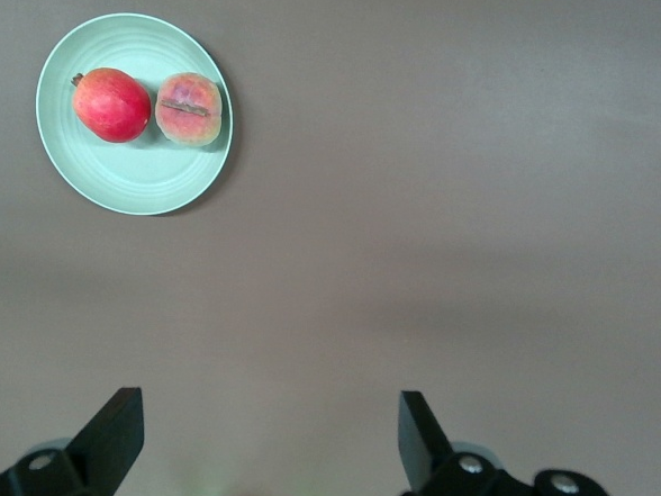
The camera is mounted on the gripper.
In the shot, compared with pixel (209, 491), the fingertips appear higher.
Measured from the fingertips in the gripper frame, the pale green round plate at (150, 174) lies 17.7 cm left, 9.8 cm up and 39.1 cm forward.
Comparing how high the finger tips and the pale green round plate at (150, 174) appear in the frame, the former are lower.
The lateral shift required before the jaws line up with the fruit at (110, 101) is 18.9 cm left.
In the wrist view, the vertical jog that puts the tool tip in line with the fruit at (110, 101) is 17.1 cm up.
